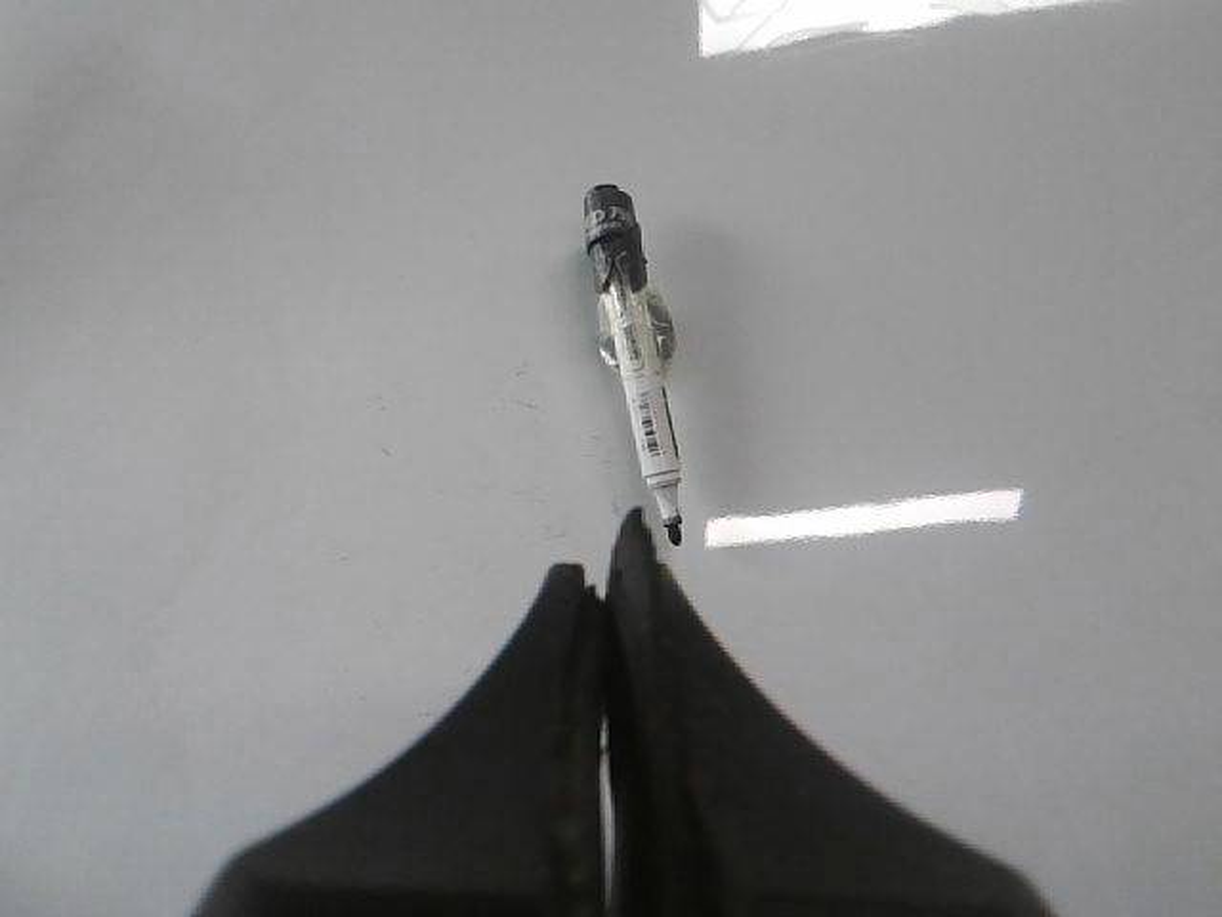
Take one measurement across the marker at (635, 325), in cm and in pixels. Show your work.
Actual size ≈ 11.8 cm
Edge pixels: (617, 187), (659, 509)
Size in pixels = sqrt((659 - 617)^2 + (509 - 187)^2) = 325 px
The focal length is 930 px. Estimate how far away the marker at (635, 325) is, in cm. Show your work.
Distance = focal length * actual size / size in pixels = 930 * 11.8 / 325 = 33.8 cm
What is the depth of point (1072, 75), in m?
0.39
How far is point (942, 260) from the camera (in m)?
0.37
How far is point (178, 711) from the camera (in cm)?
34.8
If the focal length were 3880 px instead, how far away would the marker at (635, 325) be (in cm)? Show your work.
Distance = focal length * actual size / size in pixels = 3880 * 11.8 / 325 = 140.9 cm
